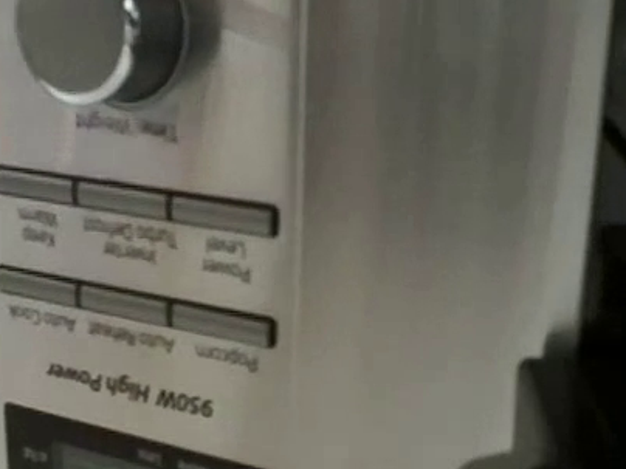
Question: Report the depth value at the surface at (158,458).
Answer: 23.4 cm

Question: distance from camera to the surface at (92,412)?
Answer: 24.0 cm

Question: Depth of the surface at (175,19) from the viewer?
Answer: 20.7 cm

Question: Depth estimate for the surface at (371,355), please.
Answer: 20.6 cm

